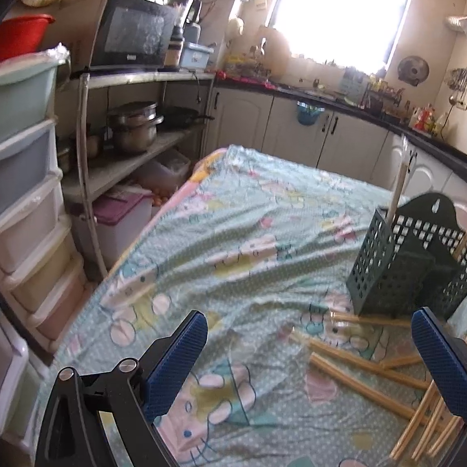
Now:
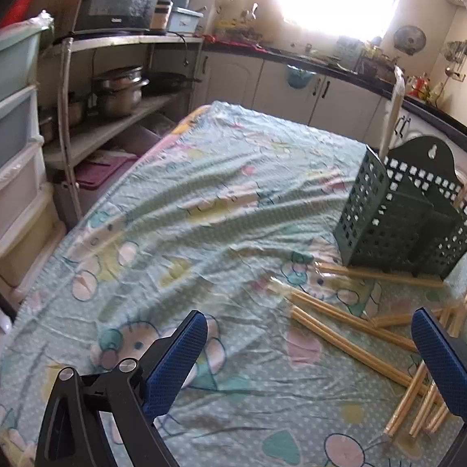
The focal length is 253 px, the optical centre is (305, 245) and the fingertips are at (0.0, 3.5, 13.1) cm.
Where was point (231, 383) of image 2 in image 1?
[260, 418]
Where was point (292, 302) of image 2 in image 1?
[310, 349]
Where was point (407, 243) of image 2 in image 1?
[412, 292]
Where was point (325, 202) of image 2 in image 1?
[338, 254]
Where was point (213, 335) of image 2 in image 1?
[244, 378]
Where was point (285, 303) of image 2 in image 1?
[305, 351]
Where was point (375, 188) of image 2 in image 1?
[383, 247]
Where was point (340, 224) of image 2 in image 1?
[352, 276]
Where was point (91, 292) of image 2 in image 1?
[129, 339]
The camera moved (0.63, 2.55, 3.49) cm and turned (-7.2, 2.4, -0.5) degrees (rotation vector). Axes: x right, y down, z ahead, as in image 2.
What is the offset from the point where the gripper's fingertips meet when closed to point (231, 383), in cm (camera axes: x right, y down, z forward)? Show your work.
In image 1: (260, 418)
Lens distortion: too large to triangulate
Depth ≈ 15.7 cm
Right of the camera ≈ -5.4 cm
Down from the camera ≈ 9.9 cm
From the fingertips = (right, down, depth) - fingertips = (-5.4, 9.9, 15.7) - (0.0, 3.5, 13.1) = (-5.4, 6.4, 2.6) cm
Between the fingers? no
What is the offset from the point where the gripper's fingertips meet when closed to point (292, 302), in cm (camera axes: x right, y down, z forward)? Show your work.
In image 1: (310, 349)
Lens distortion: too large to triangulate
Depth ≈ 22.5 cm
Right of the camera = (x - centre x) × depth / focal length = (292 - 305) × 22.5 / 253 = -1.2 cm
Down from the camera = (y - centre y) × depth / focal length = (302 - 245) × 22.5 / 253 = 5.1 cm
From the fingertips = (right, down, depth) - fingertips = (-1.2, 5.1, 22.5) - (0.0, 3.5, 13.1) = (-1.2, 1.6, 9.4) cm
Between the fingers? no
